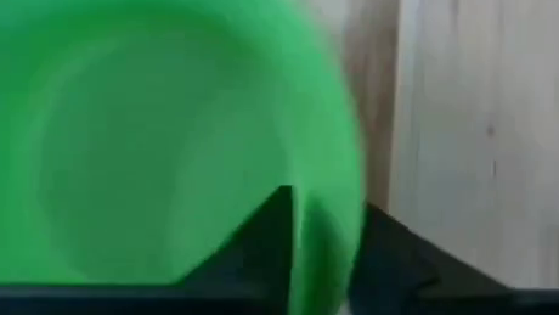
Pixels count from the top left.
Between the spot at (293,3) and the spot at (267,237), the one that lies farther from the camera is the spot at (293,3).
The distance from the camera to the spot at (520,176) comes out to 0.12 m.
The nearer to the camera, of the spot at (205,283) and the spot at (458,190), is the spot at (205,283).
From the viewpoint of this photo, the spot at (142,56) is 0.12 m away.
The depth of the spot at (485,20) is 0.12 m.
